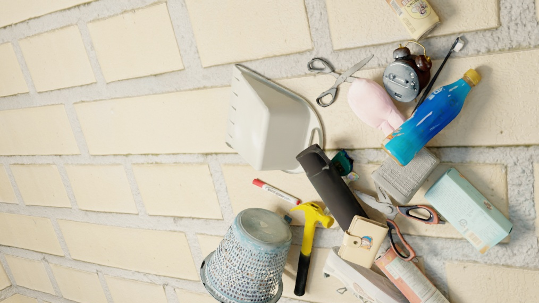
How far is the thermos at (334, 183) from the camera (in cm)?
110.1
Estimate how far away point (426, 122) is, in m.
0.88
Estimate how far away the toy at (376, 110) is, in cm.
99.7
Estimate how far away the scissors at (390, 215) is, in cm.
108.6
